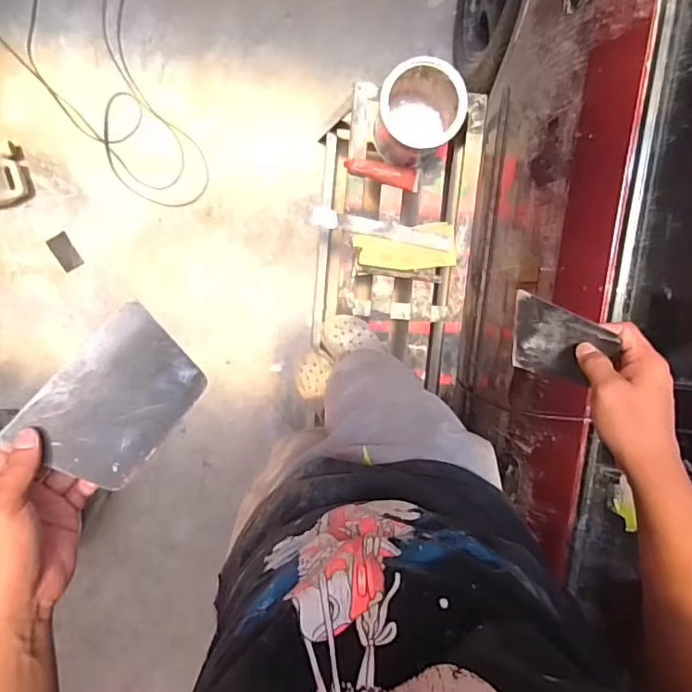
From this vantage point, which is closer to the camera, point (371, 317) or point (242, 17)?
point (371, 317)

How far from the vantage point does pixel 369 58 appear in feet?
5.385

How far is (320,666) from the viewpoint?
0.887ft

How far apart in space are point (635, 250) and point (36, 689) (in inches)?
34.98

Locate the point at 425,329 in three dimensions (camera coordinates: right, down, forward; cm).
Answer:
(19.2, -4.1, 126.4)

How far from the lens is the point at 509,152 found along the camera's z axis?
3.825ft

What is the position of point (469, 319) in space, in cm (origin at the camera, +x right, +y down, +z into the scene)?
(30.2, -6.7, 128.9)

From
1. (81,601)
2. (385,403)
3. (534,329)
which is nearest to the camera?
(534,329)

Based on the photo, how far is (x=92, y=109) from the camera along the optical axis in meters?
1.601

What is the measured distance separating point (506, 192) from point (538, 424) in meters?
0.537

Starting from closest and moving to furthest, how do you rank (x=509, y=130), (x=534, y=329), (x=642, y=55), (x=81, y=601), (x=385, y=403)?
1. (x=534, y=329)
2. (x=385, y=403)
3. (x=642, y=55)
4. (x=509, y=130)
5. (x=81, y=601)

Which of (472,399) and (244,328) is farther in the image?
(244,328)

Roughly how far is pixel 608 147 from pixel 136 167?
1.372m

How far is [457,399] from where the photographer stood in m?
1.259

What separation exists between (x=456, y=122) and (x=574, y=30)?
0.245 metres

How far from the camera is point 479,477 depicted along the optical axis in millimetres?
514

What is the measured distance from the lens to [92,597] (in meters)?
1.748

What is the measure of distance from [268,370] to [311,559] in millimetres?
1416

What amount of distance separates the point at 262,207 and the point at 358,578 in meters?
1.484

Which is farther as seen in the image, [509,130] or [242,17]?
[242,17]

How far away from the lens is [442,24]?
5.288 feet

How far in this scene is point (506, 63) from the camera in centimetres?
114.8

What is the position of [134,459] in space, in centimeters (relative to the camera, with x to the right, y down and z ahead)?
(-16.8, 9.1, 42.7)
